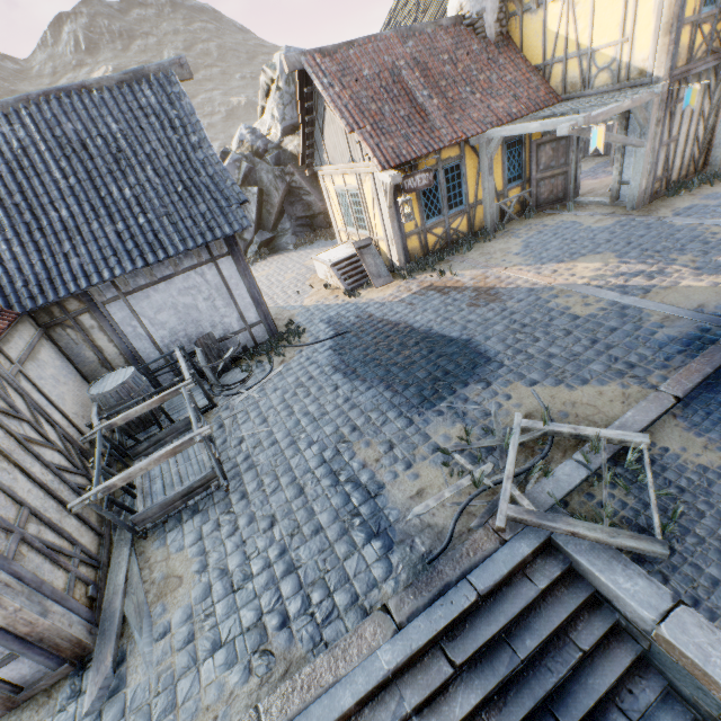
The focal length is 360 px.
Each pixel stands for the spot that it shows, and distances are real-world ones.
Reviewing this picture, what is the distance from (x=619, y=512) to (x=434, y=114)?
9990 millimetres

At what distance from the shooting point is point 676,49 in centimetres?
844

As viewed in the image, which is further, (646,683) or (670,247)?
(670,247)

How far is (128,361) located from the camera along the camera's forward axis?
7996 millimetres

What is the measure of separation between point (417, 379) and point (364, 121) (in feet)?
22.9

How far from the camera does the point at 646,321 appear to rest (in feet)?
20.8

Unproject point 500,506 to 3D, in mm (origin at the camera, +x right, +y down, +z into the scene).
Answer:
(1611, 1676, 4141)

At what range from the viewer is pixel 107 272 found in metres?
6.52

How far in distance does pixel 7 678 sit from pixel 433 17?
19491mm

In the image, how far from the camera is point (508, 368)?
6.27 meters

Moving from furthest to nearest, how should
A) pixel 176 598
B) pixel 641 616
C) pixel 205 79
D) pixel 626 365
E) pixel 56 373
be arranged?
1. pixel 205 79
2. pixel 56 373
3. pixel 626 365
4. pixel 176 598
5. pixel 641 616

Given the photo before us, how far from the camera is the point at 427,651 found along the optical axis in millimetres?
3520

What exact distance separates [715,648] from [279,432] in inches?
225

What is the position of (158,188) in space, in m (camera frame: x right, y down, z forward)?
(-3.97, -3.38, 7.08)

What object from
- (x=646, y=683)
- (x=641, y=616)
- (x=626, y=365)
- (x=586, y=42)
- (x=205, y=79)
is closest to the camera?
(x=641, y=616)

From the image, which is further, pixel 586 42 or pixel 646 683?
pixel 586 42

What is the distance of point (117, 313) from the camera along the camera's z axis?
24.9ft

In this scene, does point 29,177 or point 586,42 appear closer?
point 29,177

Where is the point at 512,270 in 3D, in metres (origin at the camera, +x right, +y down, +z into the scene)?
(3.87, -2.29, 9.20)

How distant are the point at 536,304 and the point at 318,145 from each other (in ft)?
28.5

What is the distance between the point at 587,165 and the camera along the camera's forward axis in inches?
603

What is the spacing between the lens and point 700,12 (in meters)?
8.35

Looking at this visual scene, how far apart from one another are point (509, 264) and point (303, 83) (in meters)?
7.52
